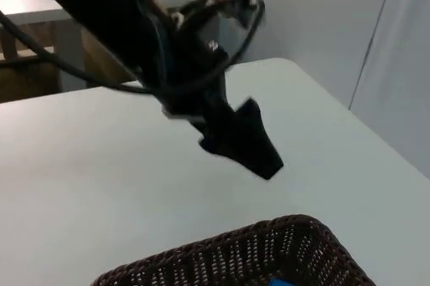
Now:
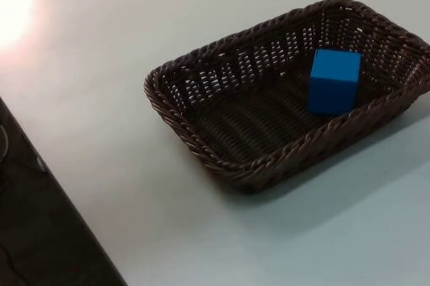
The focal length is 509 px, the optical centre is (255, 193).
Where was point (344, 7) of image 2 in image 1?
[309, 227]
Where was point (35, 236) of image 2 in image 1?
out of view
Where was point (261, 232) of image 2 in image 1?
out of view
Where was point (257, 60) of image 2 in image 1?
[214, 267]
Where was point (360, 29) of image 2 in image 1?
[320, 251]
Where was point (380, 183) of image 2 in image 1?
out of view
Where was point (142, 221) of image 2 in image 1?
out of view
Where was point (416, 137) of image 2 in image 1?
out of view
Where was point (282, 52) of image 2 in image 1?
[240, 260]
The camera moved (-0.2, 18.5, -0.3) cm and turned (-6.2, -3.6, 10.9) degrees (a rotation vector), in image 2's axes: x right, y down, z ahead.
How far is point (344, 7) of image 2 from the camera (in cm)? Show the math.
In image 1: (309, 227)
Lens distortion: small
Without the rotation = (309, 227) rotated by (6.2, 3.6, -10.9) degrees = (342, 158)
Disparity in y = 158 - 7 = 151 px
Pixels from centre = 158 - 193 = -35 px
Depth = (focal length * move down - pixels from centre * move ahead) / disparity = (509 * 18.5 - (-35) * (-0.3)) / 151 = (9416.5 - 10.5) / 151 = 9406 / 151 = 62.3 cm
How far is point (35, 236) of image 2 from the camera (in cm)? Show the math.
In image 1: out of view, so can't triangulate
Estimated depth ~ 146.6 cm
